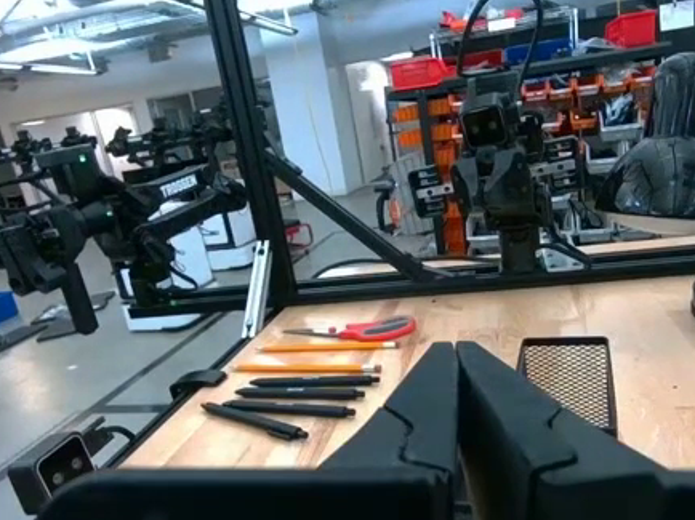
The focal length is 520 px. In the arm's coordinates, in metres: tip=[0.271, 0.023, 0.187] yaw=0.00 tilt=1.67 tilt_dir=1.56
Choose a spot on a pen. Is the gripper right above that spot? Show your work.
Pen: pixel (282, 431)
Going straight down, the gripper lands: below the image
Offset right in the image ≈ -0.141 m
Offset up in the image ≈ 0.299 m
Image right, in the arm's axes = (cos(yaw), sin(yaw)) = (cos(0.00), sin(0.00)) = (1.000, 0.000)
Image up, in the arm's axes = (-sin(yaw), cos(yaw)) = (0.000, 1.000)
Move = offset right * image right + offset up * image up = -0.141 * (1.000, 0.000) + 0.299 * (0.000, 1.000) = (-0.141, 0.299) m
Goal = tip + move = (0.271, 0.023) + (-0.141, 0.299) = (0.130, 0.322) m
Distance to move = sqrt((-0.141)^2 + 0.299^2) = 0.331 m
Lined up (within 0.02 m)? 0.331 >= 0.02, so no
